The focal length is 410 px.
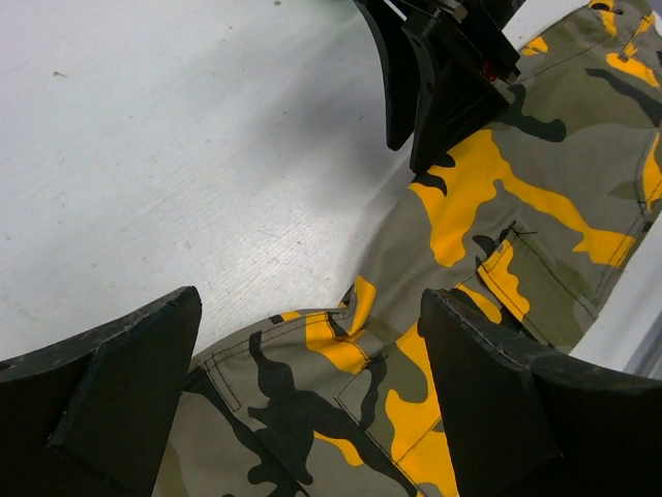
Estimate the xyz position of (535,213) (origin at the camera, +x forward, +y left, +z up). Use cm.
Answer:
(36.0, -18.9, 3.5)

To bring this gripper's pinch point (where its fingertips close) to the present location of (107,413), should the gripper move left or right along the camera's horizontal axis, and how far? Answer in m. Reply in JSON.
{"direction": "left", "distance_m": 0.042}

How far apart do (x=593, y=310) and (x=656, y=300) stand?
4.25 inches

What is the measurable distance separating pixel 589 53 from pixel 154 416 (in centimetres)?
51.9

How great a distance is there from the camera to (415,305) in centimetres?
32.3

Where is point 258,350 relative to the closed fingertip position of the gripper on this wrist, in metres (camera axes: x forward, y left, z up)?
(0.142, 0.041, -0.053)

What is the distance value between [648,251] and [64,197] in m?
0.54

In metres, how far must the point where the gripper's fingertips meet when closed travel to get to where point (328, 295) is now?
0.19

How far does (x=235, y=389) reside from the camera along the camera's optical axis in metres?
0.29

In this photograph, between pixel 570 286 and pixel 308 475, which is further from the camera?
pixel 570 286

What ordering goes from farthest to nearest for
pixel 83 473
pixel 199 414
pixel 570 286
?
pixel 570 286, pixel 199 414, pixel 83 473

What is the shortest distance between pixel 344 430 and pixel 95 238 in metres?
0.24

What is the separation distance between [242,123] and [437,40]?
0.18 meters

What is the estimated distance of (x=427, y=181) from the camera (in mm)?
324

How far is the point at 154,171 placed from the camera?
327mm

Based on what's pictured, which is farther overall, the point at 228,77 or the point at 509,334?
the point at 228,77

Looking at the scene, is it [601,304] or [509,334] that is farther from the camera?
[601,304]

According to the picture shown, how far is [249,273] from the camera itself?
325mm

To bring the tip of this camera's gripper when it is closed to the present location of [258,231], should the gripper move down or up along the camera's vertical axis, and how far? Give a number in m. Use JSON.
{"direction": "up", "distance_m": 0.034}

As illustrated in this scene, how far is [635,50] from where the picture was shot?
17.06 inches

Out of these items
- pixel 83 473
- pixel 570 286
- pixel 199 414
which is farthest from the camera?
pixel 570 286

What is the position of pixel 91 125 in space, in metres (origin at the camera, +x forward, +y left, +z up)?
(0.325, 0.187, 0.102)

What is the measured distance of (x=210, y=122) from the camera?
346 mm

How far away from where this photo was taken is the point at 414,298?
0.32 meters

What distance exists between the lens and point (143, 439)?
106mm

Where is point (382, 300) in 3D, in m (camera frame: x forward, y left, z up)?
(0.315, -0.046, -0.037)

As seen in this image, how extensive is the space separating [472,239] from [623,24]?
33.4 cm
